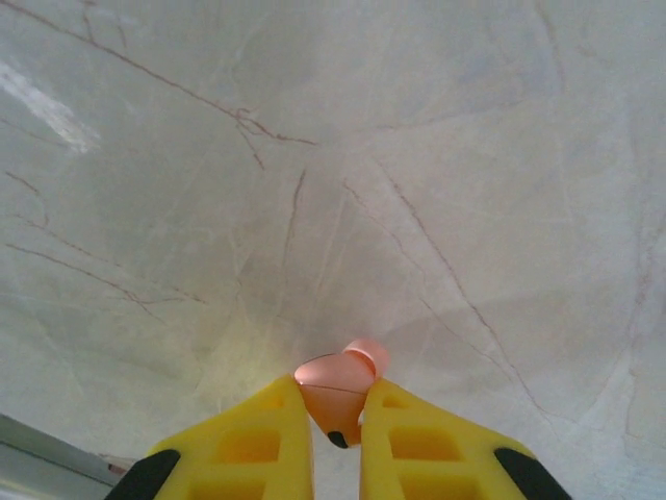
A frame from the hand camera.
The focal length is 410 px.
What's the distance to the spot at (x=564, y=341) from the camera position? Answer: 115 millimetres
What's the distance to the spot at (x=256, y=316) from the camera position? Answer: 87 millimetres
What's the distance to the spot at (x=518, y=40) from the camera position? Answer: 72 millimetres
